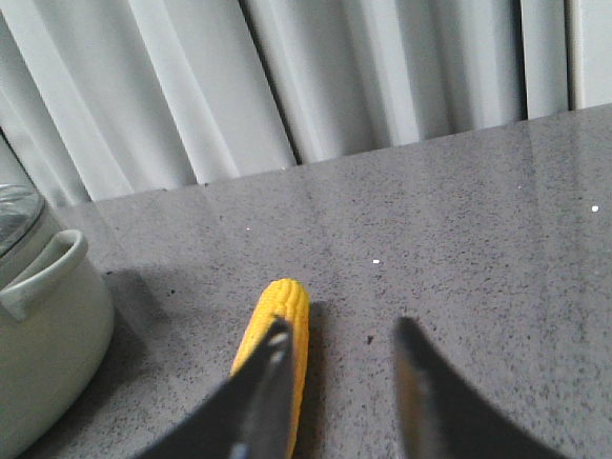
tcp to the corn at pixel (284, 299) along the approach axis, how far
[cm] 23.8 cm
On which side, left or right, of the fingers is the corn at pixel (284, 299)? Left
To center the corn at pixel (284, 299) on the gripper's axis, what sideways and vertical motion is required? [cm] Left: 3.9 cm, down: 12.3 cm
